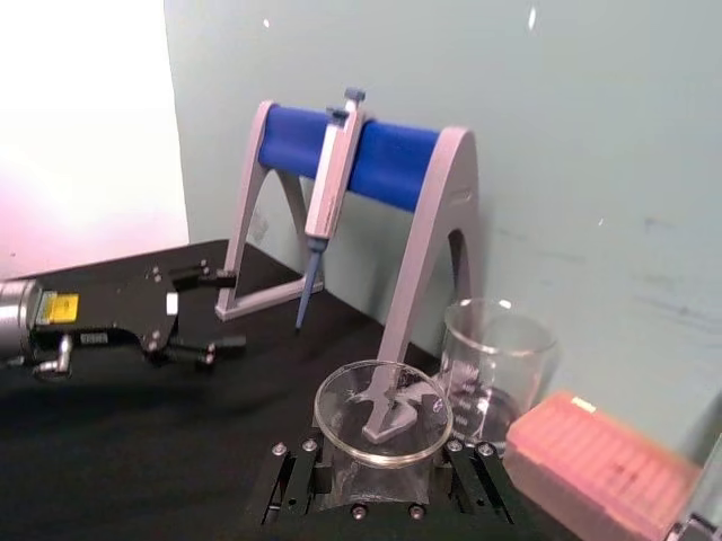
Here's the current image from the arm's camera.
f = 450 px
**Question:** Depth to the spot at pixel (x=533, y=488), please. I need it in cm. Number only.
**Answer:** 35.6

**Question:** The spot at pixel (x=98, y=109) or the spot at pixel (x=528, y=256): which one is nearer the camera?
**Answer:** spot at pixel (x=528, y=256)

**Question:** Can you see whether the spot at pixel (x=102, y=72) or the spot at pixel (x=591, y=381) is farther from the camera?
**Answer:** spot at pixel (x=102, y=72)

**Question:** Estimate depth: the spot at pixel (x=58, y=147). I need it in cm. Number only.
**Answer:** 87.1

